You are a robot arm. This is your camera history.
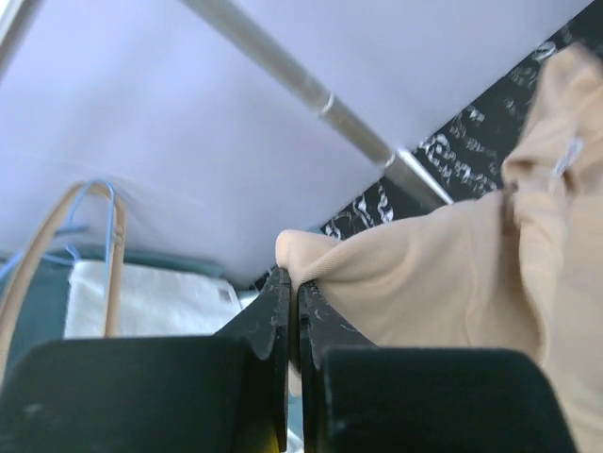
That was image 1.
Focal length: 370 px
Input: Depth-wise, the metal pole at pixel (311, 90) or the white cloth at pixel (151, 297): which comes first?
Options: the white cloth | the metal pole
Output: the metal pole
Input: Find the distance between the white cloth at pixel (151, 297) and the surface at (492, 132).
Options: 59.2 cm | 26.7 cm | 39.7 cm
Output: 59.2 cm
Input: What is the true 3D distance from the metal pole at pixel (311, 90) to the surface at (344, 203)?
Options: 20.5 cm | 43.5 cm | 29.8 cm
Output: 43.5 cm
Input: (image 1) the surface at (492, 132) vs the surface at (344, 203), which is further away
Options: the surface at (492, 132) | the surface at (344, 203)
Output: the surface at (344, 203)
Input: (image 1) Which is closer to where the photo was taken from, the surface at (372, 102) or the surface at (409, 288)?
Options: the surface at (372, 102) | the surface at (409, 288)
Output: the surface at (409, 288)
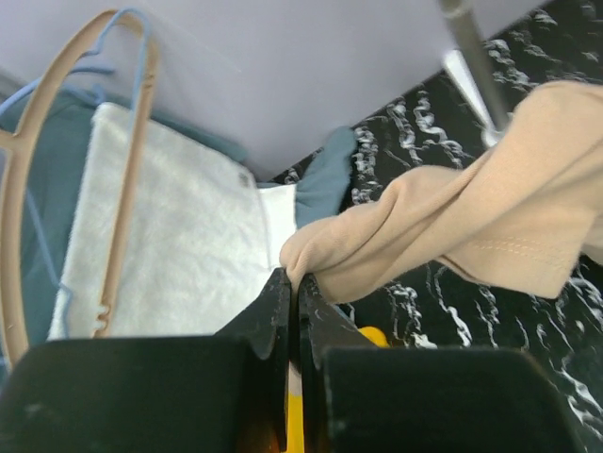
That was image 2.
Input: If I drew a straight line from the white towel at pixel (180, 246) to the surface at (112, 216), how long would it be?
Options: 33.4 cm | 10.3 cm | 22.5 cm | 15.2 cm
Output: 10.3 cm
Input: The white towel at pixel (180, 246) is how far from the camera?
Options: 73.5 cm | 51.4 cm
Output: 51.4 cm
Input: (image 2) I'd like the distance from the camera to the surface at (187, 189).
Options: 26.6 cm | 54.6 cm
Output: 54.6 cm
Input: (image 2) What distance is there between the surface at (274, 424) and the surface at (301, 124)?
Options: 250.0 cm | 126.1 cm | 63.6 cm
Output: 63.6 cm
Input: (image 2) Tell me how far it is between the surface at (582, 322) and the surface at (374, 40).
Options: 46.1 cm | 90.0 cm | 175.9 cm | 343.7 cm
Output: 46.1 cm
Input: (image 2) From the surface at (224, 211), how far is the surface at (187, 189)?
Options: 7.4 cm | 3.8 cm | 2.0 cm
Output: 7.4 cm
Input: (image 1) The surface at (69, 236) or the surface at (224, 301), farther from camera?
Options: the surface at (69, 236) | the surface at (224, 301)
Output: the surface at (224, 301)
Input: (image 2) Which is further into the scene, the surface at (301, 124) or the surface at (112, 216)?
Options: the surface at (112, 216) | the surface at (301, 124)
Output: the surface at (301, 124)
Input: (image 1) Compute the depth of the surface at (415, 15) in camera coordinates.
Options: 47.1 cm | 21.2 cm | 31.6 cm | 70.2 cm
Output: 47.1 cm
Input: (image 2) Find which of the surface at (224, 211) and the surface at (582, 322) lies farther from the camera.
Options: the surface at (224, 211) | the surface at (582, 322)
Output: the surface at (224, 211)
